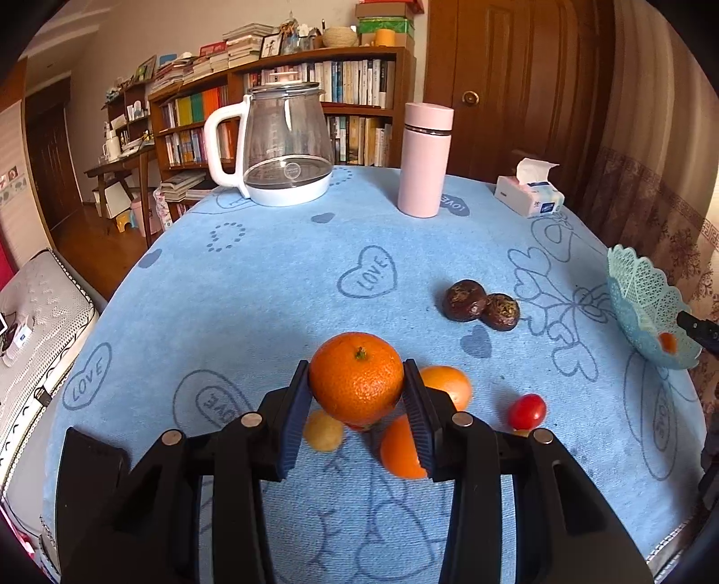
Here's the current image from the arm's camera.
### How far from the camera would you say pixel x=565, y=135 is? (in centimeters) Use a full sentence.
Relative to the camera, pixel x=565, y=135 sits at a depth of 77.8cm.

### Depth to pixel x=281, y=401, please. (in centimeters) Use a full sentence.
Along the camera's viewing axis, pixel x=281, y=401 is 8.8cm out.

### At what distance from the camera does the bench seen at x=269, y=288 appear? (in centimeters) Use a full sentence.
The z-distance from the camera to the bench seen at x=269, y=288 is 25.6cm.

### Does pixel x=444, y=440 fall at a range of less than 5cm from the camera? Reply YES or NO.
NO.

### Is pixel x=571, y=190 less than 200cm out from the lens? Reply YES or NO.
YES.

